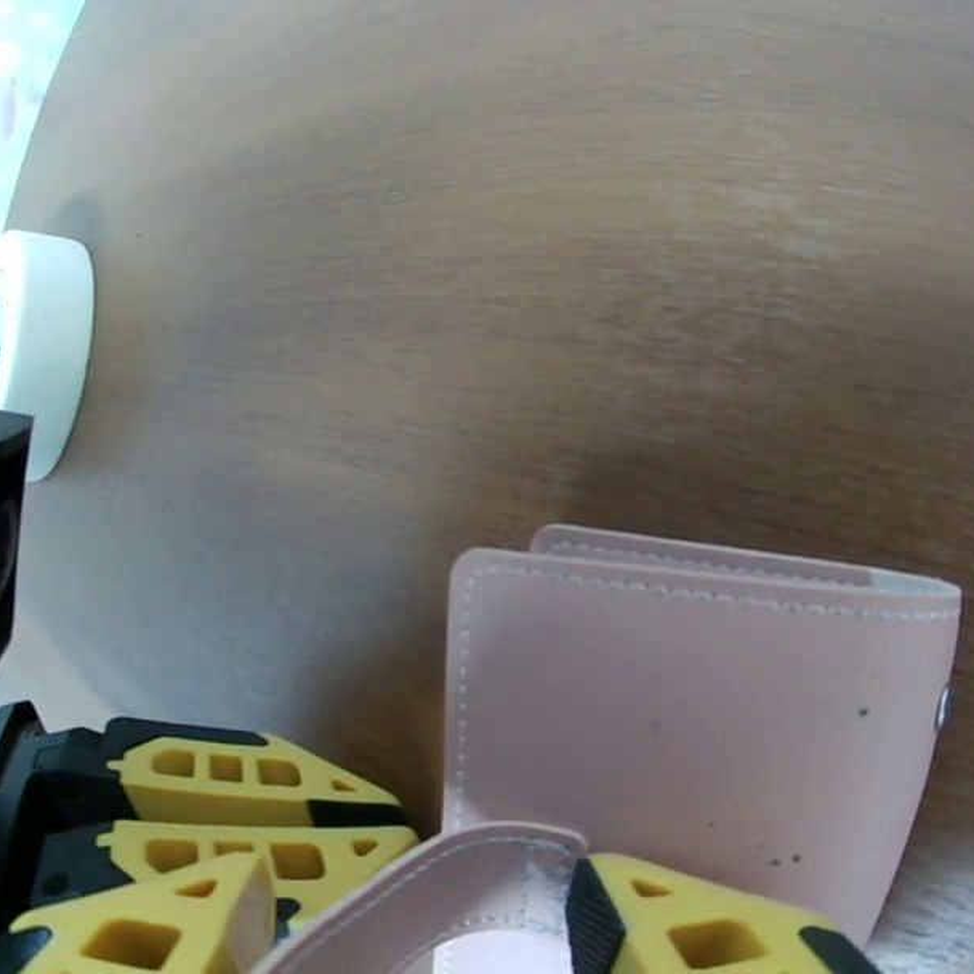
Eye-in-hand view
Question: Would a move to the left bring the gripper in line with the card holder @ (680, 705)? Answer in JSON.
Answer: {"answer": false}

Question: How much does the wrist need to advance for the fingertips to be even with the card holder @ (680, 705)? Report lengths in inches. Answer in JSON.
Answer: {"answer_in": 0.5}

